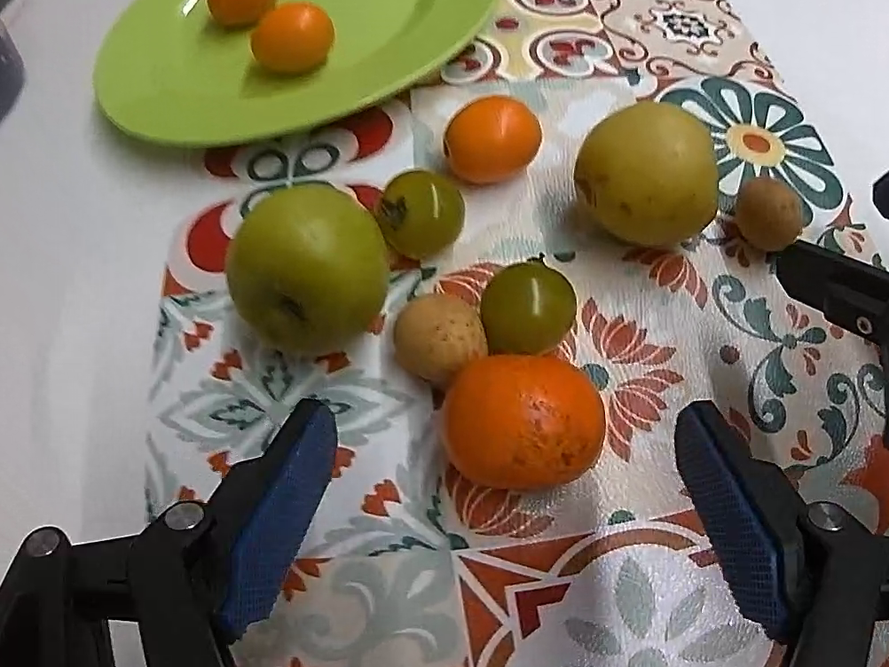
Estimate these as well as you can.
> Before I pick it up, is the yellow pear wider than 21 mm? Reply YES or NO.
YES
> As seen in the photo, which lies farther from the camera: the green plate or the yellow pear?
the green plate
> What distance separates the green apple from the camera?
about 134 mm
